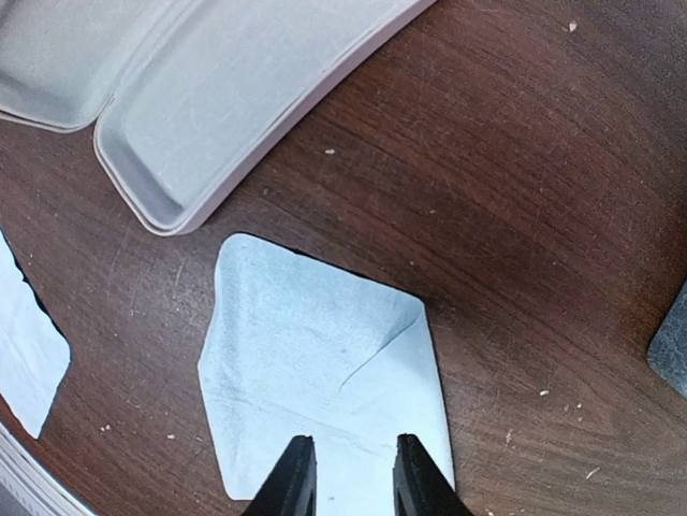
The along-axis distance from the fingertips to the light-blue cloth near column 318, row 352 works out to 5.1cm.
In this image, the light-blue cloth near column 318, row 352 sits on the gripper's left.
